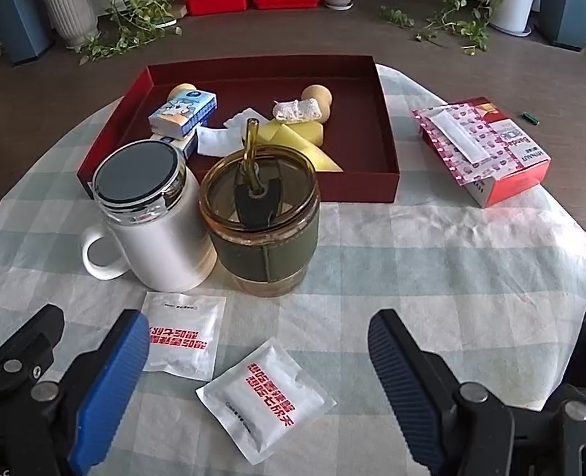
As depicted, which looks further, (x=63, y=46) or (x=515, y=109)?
(x=63, y=46)

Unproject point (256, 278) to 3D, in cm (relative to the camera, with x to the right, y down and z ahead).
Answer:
(-2.8, 3.2, 29.6)

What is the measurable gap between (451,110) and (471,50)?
1.46m

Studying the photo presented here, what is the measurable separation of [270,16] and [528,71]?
4.370ft

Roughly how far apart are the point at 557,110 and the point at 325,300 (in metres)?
1.52

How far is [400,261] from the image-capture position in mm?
356

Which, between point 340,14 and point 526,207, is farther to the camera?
point 340,14

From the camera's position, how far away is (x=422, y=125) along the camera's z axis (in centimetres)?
40.7

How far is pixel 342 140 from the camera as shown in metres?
0.46

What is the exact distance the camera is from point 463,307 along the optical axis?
323 mm

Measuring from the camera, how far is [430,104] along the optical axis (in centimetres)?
50.6

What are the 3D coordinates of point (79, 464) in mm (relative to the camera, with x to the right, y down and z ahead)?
(-41, 46, 59)

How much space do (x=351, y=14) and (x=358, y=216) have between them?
5.937 ft

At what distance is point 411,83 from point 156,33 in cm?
169.6

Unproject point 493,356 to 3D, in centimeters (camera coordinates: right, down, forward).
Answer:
(17.5, 10.4, 29.3)

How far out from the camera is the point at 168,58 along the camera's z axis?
1590 millimetres

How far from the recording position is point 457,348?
0.986ft

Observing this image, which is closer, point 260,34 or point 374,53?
point 374,53

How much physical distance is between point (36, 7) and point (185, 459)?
253.9 centimetres

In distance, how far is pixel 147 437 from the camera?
0.866 ft

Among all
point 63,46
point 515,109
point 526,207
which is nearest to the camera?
point 526,207

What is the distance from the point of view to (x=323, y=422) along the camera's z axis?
272mm

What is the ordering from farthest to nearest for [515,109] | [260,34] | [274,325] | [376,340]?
[260,34], [515,109], [274,325], [376,340]
